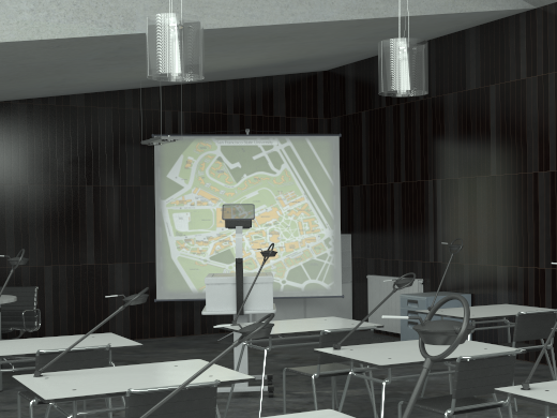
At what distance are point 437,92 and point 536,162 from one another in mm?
1767

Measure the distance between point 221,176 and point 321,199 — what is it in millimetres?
1124

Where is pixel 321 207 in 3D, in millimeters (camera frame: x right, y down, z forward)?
(481, -17, 10466)

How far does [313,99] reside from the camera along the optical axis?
39.5 ft

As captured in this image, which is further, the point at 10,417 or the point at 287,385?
the point at 287,385

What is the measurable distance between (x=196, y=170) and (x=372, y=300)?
252 centimetres

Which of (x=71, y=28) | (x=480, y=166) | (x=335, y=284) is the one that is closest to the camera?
(x=71, y=28)

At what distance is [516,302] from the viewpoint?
8.75 meters

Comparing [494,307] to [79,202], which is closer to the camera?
[494,307]

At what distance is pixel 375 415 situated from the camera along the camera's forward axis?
582 centimetres

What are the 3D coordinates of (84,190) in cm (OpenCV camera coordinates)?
(-213, -20, 1079)

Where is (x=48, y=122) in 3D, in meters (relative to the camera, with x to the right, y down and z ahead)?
(-2.48, -0.93, 10.65)

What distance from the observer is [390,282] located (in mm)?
10621

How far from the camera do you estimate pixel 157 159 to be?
10454 millimetres

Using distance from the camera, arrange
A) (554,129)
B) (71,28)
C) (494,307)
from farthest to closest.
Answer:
(554,129) → (494,307) → (71,28)

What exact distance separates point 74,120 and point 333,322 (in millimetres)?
5365

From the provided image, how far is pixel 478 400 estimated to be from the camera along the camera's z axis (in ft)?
15.7

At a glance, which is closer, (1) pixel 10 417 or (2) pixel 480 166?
(1) pixel 10 417

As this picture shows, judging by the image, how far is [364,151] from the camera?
1128 cm

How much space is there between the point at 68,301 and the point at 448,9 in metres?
5.32

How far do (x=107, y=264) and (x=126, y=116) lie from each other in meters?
1.69

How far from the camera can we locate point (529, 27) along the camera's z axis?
8610 mm

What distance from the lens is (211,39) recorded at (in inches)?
305
